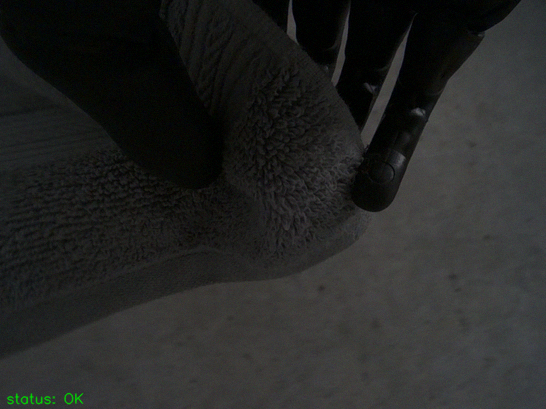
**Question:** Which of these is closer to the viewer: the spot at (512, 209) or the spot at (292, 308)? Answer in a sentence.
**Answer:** The closer one is the spot at (292, 308).

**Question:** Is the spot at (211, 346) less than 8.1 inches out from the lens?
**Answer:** No

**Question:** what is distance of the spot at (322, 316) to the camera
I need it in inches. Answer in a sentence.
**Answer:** It's 20.7 inches away.

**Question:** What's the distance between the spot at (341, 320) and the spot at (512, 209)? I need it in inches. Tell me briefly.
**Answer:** 18.9 inches

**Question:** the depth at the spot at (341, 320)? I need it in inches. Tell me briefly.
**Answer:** 20.9 inches or so.

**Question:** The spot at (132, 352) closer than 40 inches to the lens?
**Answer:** Yes

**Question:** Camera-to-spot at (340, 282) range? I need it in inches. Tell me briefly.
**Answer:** Maybe 21.7 inches.

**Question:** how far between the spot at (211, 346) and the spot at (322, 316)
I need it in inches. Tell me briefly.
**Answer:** About 6.8 inches apart.

